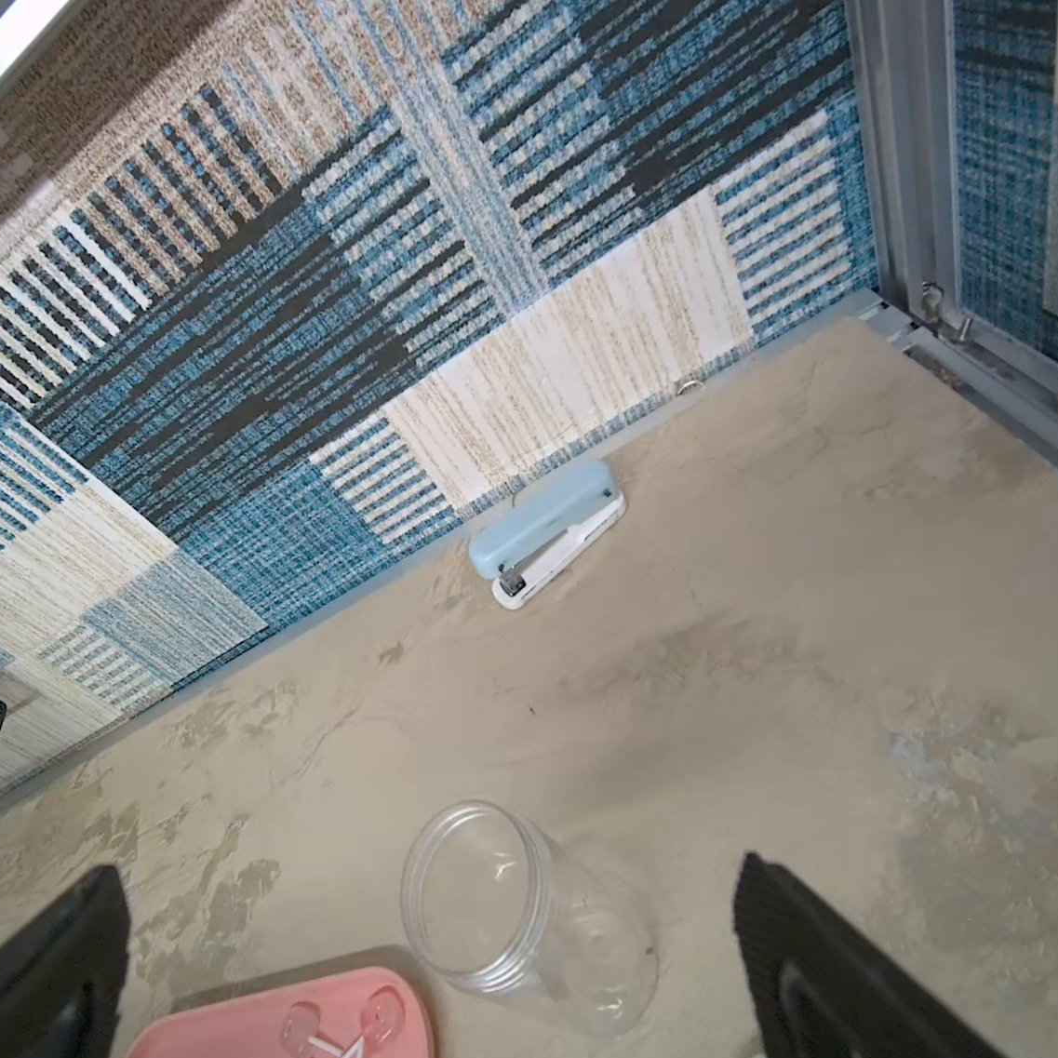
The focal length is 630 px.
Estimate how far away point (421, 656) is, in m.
0.46
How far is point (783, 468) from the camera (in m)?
0.38
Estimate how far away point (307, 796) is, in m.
0.44
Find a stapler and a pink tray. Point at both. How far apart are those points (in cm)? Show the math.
Stapler: pixel (561, 514), depth ≈ 40.4 cm
Pink tray: pixel (195, 1052), depth ≈ 36.4 cm
Offset across the image ≈ 36.7 cm
Depth offset = 40.4 - 36.4 = 4.0 cm
Distance = √(offset across the image² + depth offset²) = √(36.7² + 4.0²) = 36.9 cm
